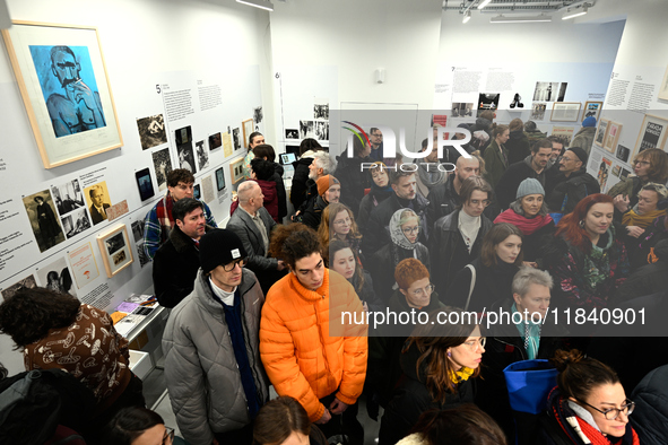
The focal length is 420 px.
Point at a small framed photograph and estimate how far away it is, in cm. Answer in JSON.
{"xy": [115, 250], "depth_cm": 253.2}
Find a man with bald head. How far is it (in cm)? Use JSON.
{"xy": [256, 234], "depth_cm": 245.7}
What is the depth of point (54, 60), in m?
2.06
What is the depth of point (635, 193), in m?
1.13
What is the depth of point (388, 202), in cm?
117.5
